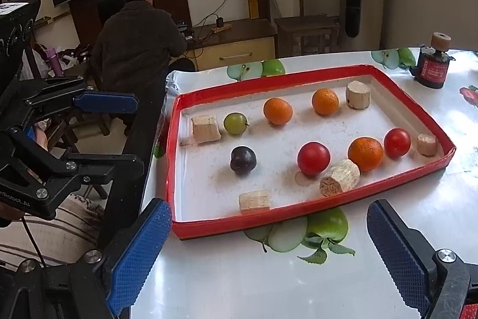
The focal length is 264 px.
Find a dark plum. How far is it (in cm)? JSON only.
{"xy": [243, 159], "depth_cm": 25.8}
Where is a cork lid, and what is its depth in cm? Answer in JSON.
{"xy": [441, 41], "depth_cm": 33.8}
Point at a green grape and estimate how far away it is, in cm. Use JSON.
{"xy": [234, 124], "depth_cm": 30.5}
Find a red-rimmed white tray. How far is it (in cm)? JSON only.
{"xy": [303, 209], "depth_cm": 21.1}
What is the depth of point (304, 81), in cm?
37.7
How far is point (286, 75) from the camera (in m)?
0.367
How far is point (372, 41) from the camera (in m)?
1.939
